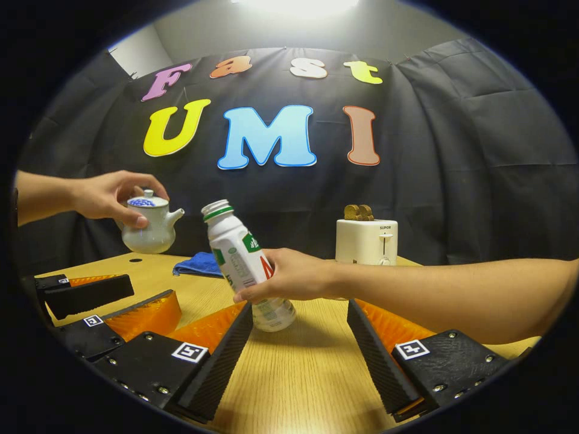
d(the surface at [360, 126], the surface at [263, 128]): 39.3 centimeters
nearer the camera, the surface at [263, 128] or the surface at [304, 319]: the surface at [304, 319]
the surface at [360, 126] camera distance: 67.5 centimeters
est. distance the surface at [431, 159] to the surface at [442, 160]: 5.1 centimeters
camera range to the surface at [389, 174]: 68.7 centimeters
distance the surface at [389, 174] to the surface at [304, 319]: 68.1 centimeters
